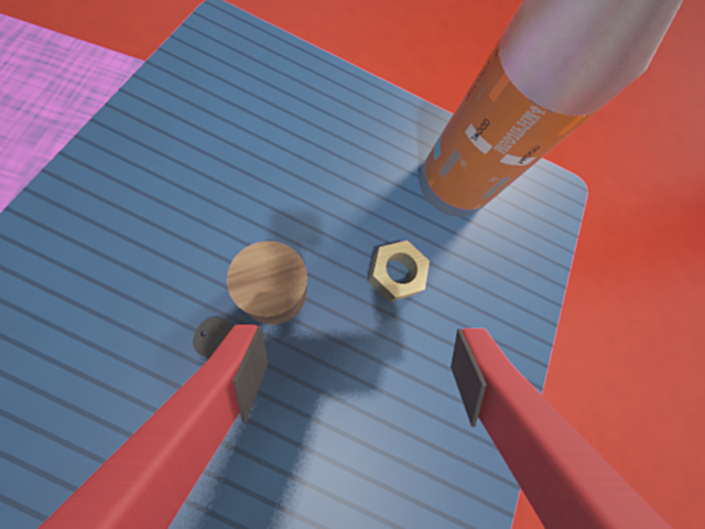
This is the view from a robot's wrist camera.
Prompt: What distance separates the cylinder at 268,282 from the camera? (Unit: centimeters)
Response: 18.8

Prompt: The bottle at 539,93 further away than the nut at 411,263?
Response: No.

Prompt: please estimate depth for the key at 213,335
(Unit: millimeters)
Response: 214

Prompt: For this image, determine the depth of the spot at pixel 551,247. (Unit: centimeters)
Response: 27.8

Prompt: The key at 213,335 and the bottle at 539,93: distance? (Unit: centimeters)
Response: 23.5

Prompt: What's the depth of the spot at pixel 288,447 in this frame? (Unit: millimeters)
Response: 205

